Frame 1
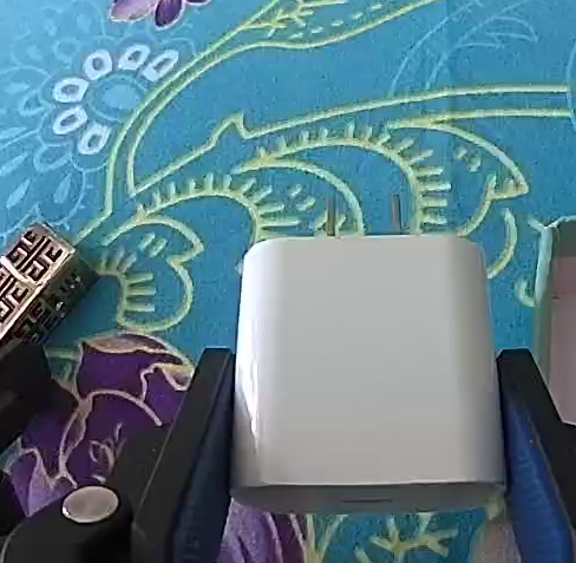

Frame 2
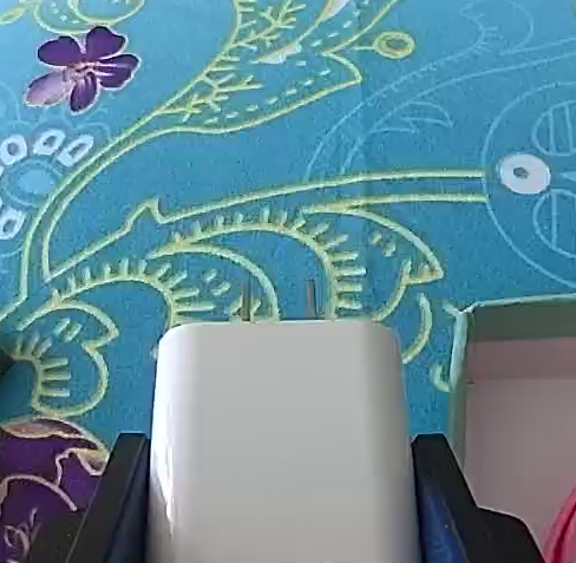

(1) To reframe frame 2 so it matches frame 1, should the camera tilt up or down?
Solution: down
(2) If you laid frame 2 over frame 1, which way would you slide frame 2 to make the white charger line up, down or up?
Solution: up
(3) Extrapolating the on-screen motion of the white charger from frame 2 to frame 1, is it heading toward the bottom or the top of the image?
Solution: the top
